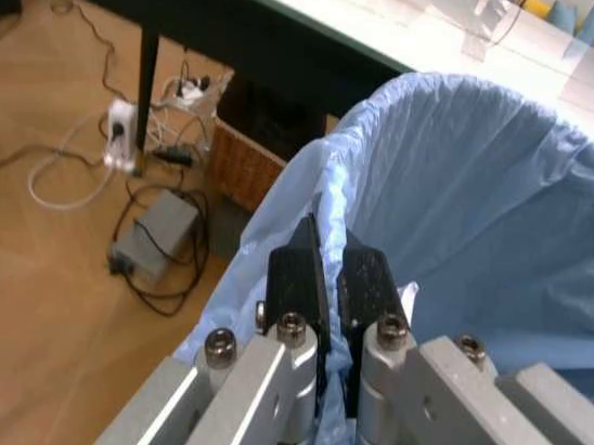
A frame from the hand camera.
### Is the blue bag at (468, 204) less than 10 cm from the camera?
no

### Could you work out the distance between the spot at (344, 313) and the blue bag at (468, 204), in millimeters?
159

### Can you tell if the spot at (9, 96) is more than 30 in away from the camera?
yes

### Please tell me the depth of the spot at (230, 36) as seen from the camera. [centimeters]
23.2

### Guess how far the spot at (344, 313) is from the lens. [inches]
3.8

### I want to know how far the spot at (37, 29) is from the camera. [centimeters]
151.2

